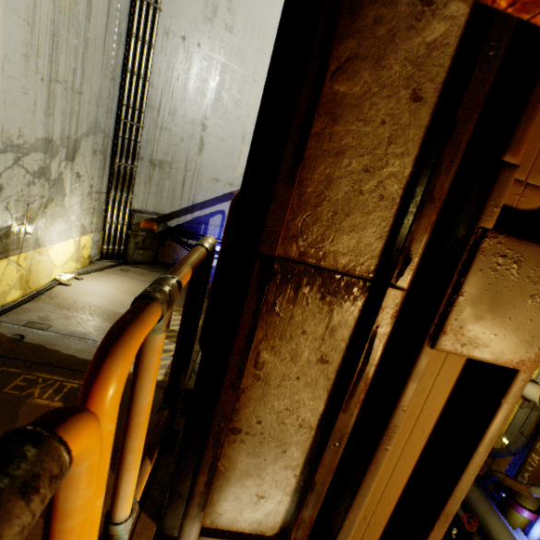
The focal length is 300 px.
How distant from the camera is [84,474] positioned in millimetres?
536

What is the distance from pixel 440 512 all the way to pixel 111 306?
3.32 m

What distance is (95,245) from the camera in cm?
434

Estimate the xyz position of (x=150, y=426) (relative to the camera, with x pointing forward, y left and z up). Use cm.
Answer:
(205, 80, -105)

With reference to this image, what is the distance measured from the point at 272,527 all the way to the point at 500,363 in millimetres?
1289

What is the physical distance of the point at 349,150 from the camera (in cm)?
98

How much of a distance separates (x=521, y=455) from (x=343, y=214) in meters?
12.5

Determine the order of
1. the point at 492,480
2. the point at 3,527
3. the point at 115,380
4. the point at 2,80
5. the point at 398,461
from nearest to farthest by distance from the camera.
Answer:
the point at 3,527 → the point at 115,380 → the point at 398,461 → the point at 2,80 → the point at 492,480

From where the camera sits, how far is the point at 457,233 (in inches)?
41.5

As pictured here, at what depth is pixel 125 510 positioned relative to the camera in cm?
116

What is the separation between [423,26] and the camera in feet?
2.91

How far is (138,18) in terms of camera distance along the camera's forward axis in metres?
3.71

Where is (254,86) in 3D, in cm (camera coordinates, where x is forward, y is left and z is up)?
(491, 26, 306)

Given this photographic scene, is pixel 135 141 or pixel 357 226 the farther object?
pixel 135 141

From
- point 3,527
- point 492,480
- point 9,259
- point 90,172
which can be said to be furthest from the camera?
point 492,480

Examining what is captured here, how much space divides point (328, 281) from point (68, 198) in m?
3.54

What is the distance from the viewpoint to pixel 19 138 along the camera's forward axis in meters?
2.60

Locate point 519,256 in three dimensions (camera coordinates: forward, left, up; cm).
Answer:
(100, -87, 5)

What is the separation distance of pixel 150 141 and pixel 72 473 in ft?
15.2

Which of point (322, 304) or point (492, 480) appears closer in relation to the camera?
point (322, 304)

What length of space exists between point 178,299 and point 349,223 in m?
3.31

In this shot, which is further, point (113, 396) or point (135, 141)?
point (135, 141)

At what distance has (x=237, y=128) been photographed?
5.02m
